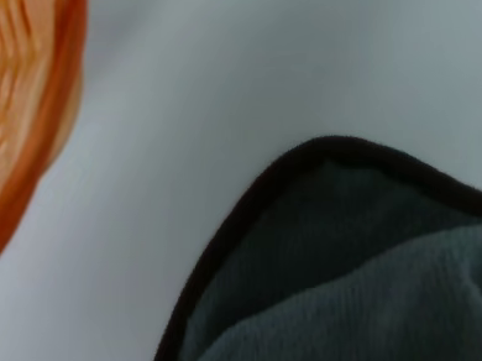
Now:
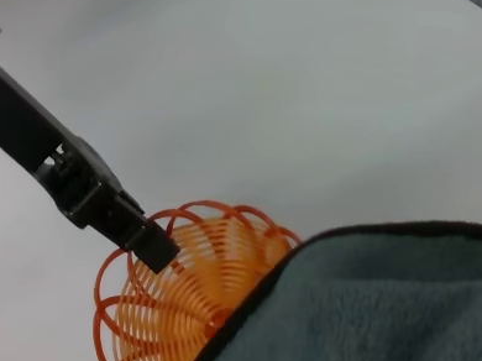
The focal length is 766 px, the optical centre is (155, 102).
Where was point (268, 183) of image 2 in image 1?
out of view
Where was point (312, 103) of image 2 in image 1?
out of view
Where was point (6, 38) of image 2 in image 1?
out of view
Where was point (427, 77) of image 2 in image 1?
out of view
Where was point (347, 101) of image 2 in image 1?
out of view
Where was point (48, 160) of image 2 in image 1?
out of view
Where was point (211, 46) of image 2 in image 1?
out of view
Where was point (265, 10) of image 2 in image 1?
out of view
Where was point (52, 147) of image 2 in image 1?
out of view
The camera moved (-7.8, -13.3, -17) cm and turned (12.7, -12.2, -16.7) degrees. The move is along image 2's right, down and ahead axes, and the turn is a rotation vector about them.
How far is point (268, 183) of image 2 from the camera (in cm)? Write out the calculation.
Match in image 1: out of view, so can't triangulate
Estimated depth ≈ 49.7 cm
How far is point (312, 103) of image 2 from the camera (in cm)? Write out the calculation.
Match in image 1: out of view, so can't triangulate
Estimated depth ≈ 51.2 cm
